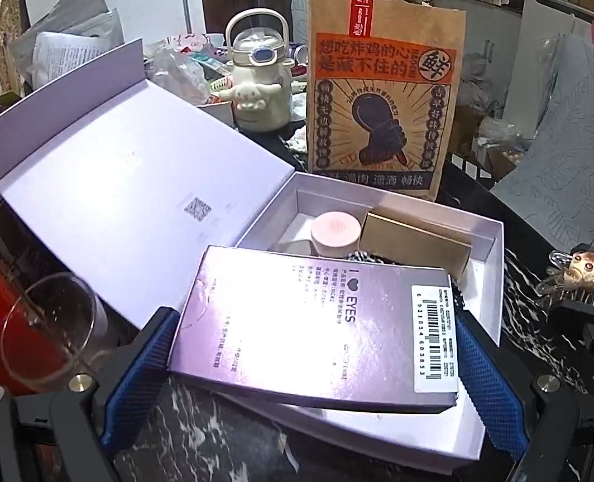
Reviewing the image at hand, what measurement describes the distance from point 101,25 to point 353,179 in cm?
46.4

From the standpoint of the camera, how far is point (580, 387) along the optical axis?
21.0 centimetres

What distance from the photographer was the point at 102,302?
0.737 feet

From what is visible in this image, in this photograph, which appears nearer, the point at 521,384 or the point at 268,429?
the point at 521,384

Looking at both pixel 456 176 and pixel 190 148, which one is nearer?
pixel 190 148

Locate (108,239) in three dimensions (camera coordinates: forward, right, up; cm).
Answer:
(24.4, -15.0, -0.1)

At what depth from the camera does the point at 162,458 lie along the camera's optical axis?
8.32 inches

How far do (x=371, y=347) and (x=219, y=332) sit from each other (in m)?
0.047

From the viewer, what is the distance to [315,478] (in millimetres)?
202

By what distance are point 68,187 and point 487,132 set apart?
1697mm

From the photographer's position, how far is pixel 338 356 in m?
0.098

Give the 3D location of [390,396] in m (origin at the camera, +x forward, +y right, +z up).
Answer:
(0.090, 0.026, -0.045)

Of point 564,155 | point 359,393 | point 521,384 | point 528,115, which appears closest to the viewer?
point 521,384

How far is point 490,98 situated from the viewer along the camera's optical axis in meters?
1.621

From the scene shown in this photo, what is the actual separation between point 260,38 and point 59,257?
0.399 meters

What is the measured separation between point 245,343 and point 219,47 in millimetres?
834

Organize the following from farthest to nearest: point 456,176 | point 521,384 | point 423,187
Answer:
point 456,176, point 423,187, point 521,384

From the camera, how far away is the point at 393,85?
0.295 meters

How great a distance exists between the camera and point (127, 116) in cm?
31.4

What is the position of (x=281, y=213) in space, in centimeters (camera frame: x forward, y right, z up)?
(35.0, -1.6, 2.8)

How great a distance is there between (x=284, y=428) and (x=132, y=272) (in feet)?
0.536

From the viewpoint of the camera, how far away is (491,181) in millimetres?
1339

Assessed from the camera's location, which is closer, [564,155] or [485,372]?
[485,372]
